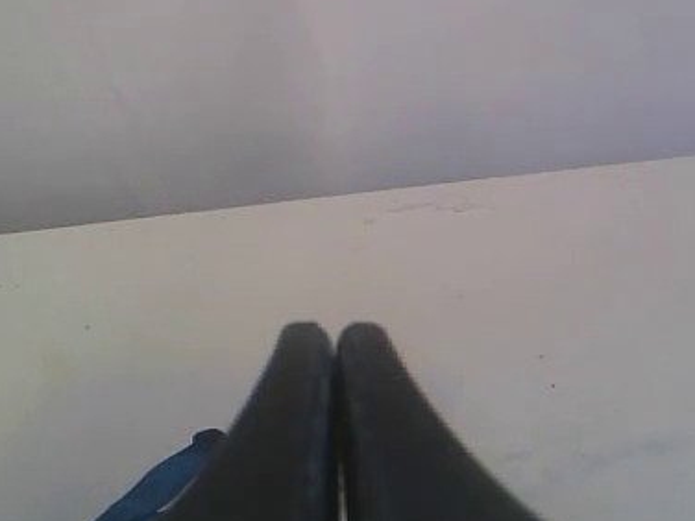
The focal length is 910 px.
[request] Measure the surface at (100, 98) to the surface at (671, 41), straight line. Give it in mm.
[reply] About 490 millimeters, straight-line.
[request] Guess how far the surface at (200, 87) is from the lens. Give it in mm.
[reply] Roughly 786 millimeters.
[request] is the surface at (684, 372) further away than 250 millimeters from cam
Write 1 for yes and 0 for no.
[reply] 1
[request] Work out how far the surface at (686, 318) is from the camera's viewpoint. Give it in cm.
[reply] I'd say 57.4 centimeters.
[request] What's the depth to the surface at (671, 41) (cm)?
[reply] It's roughly 70.4 centimeters from the lens.
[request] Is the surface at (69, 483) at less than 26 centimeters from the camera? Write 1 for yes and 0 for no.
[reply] 0
